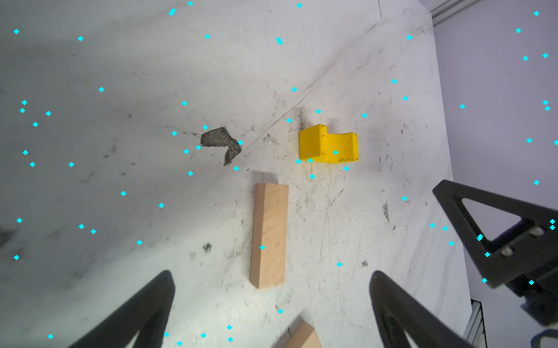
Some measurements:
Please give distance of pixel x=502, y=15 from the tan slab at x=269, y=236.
About 69.0 cm.
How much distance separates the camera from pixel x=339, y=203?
About 22.8 cm.
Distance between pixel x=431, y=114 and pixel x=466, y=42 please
About 21.9 cm.
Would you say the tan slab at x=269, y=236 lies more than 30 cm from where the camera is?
Nope.
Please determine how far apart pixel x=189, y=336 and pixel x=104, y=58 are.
About 17.3 cm.
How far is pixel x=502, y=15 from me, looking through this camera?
About 43.4 cm.
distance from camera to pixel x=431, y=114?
About 43.3 cm.
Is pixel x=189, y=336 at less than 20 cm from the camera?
Yep.
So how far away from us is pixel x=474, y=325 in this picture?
About 48.5 cm.
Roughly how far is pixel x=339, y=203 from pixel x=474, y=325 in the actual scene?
About 58.8 cm.
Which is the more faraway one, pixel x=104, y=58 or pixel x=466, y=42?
Pixel x=466, y=42.
